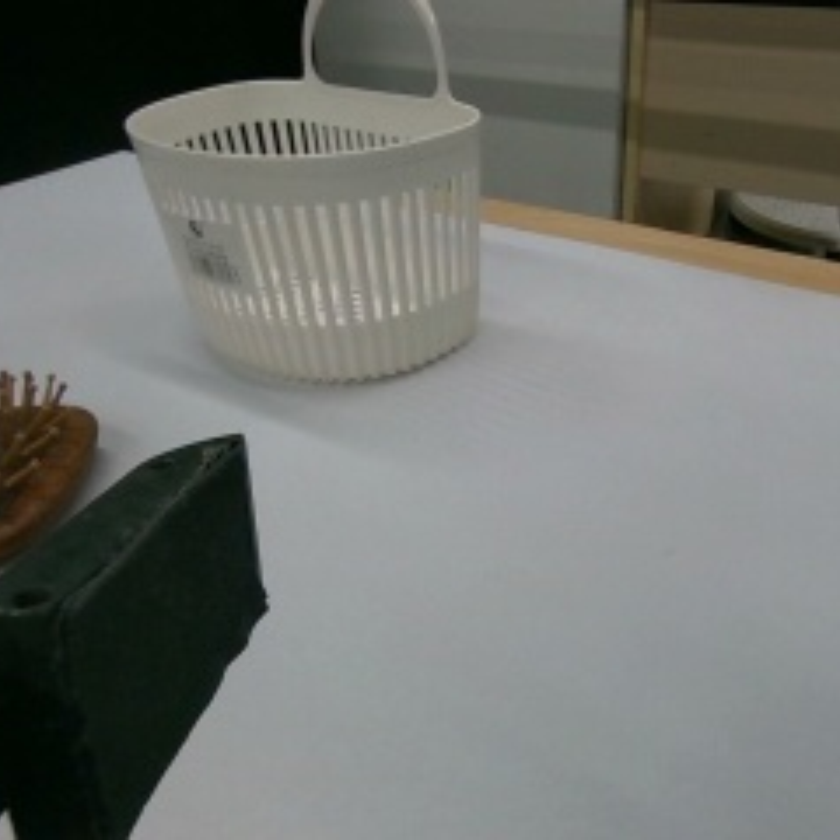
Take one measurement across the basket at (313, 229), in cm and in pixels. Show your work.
True size ≈ 13.6 cm
Edge pixels: (173, 253), (476, 145)
Size in pixels = √((476 − 173)² + (253 − 145)²) = 322 px
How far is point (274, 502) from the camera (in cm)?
27.0
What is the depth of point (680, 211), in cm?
179.6
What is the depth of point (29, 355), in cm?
36.4
